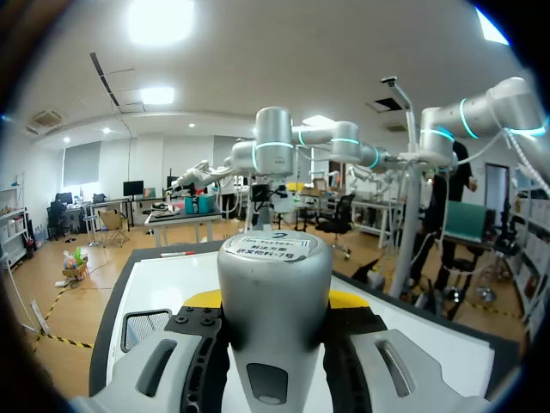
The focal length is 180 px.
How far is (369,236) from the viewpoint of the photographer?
11.367 ft

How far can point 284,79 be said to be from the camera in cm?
224.1

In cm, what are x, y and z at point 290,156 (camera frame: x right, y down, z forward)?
(2.7, -14.5, 44.8)

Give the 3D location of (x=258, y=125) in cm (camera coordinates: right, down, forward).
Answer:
(-5.6, -23.2, 43.9)

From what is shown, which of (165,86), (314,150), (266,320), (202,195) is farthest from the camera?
(314,150)

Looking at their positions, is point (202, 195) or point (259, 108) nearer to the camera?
point (202, 195)

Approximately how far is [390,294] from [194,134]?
17.745 ft

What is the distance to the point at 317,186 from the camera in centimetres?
444.5

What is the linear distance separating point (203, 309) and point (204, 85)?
10.711ft

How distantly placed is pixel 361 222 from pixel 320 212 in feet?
3.518

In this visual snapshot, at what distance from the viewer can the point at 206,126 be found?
393.3cm

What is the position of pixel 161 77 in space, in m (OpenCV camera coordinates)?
(-1.736, -1.998, 1.691)

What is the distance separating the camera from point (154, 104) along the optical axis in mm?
2423

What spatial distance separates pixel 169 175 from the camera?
4176 mm

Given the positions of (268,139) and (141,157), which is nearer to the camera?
(268,139)

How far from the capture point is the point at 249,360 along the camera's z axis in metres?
0.068

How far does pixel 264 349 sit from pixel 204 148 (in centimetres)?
535.3

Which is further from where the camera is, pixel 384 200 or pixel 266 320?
pixel 384 200

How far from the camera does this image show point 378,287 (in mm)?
1161

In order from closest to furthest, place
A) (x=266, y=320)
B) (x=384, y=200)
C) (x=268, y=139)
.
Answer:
(x=266, y=320) < (x=268, y=139) < (x=384, y=200)

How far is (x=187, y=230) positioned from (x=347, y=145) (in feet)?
12.021

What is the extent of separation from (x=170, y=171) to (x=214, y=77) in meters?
2.936

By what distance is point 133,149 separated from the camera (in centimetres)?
351.7
